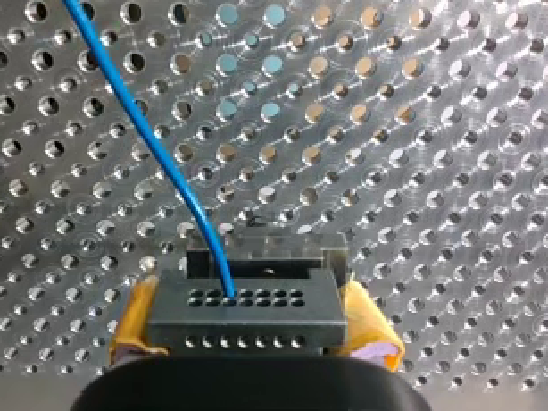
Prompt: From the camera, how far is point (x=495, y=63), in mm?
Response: Point (x=495, y=63) sits about 240 mm away.

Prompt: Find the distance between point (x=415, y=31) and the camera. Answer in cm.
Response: 23.4 cm.

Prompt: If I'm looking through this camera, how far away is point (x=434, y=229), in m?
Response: I'd estimate 0.271 m.

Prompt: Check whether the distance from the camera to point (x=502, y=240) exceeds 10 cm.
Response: yes

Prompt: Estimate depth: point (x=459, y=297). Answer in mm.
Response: About 287 mm from the camera.

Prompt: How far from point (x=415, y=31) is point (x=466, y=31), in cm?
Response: About 2.2 cm, straight-line.

